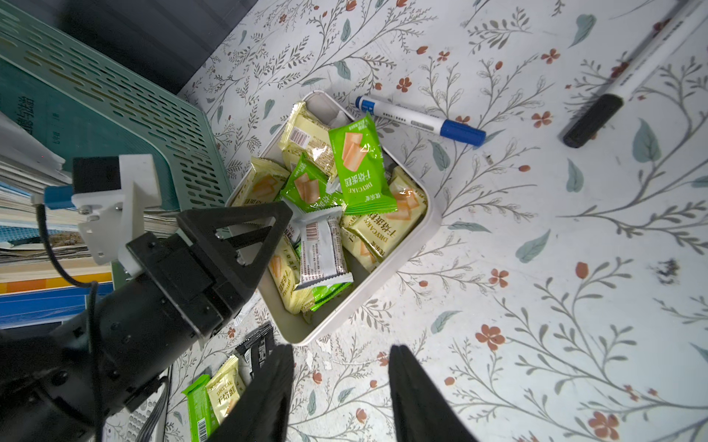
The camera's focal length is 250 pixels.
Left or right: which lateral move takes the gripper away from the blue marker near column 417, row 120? left
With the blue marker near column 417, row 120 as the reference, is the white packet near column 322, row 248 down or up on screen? down
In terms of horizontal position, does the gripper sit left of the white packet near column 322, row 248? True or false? False.
